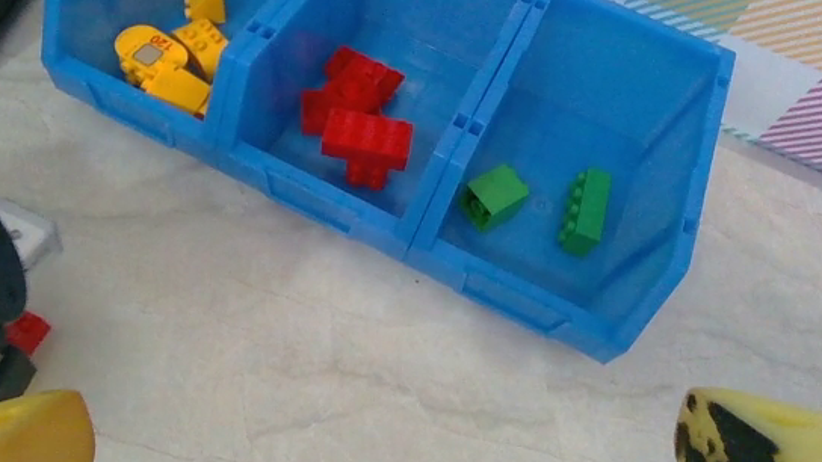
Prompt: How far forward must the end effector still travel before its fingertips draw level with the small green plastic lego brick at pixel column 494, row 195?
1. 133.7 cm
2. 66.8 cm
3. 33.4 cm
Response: 3. 33.4 cm

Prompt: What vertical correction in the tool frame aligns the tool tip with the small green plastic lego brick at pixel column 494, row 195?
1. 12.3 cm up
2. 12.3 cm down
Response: 2. 12.3 cm down

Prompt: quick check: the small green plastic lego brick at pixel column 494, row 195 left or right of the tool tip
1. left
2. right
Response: 2. right

